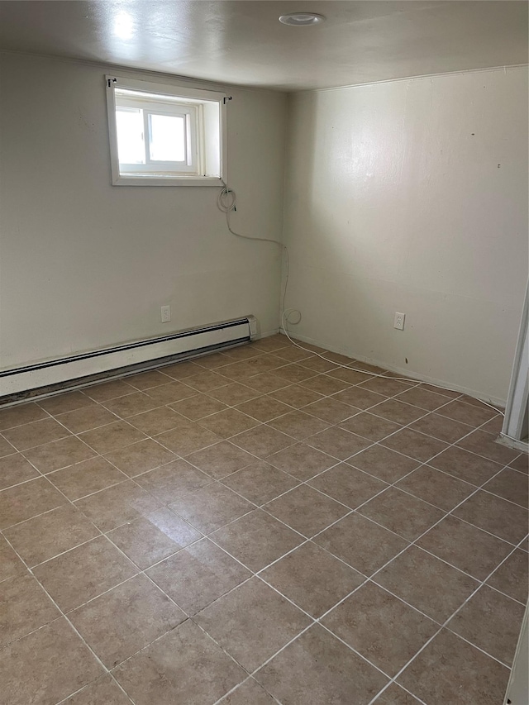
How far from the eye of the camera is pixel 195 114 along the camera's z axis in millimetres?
3818

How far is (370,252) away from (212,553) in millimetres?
2556

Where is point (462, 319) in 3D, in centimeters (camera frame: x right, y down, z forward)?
(128, -21, 340)

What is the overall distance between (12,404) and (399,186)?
112 inches

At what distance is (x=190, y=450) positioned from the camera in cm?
271

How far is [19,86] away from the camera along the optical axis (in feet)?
9.32

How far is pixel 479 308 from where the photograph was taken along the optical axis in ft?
10.8

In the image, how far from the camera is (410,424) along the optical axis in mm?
3055

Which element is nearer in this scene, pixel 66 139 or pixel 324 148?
pixel 66 139

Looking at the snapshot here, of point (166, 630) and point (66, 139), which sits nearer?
point (166, 630)

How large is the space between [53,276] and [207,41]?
5.30 feet

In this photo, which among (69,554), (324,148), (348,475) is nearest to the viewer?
(69,554)

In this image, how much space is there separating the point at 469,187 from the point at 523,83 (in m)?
0.60

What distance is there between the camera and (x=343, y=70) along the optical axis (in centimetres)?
308

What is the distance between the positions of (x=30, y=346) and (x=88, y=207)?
931mm

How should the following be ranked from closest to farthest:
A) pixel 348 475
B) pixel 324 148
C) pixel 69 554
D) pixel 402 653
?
pixel 402 653 → pixel 69 554 → pixel 348 475 → pixel 324 148

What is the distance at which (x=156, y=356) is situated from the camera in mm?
3758

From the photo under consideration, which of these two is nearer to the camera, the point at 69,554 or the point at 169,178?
the point at 69,554

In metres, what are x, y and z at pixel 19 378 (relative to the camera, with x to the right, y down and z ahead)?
(-1.46, 0.15, 3.14)

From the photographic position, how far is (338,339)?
4207 mm

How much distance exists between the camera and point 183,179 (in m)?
3.66

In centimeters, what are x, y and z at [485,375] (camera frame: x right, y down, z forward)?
(141, 15, 335)

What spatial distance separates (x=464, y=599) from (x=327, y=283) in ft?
9.05
